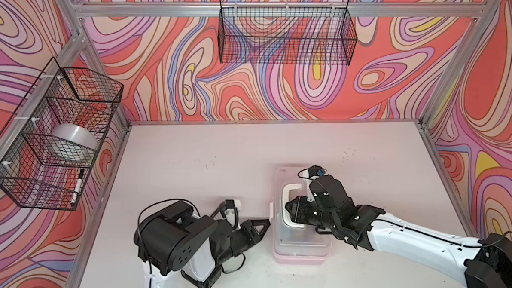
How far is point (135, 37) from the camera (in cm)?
100.5
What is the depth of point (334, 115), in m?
1.258
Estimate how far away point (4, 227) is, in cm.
69.0
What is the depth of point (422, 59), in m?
1.089
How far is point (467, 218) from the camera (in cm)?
102.5
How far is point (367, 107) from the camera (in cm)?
124.5
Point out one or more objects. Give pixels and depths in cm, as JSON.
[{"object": "grey duct tape roll", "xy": [79, 135], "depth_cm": 75.1}]
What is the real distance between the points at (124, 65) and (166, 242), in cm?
78.0
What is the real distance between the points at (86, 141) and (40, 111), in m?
0.129
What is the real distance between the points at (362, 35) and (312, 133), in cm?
40.5
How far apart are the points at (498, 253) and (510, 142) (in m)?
0.513
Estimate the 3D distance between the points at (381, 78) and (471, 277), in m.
0.849
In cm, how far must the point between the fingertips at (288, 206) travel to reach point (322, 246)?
13.6
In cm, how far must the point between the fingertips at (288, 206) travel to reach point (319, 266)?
18.9
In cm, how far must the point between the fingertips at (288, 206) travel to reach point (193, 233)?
36.6
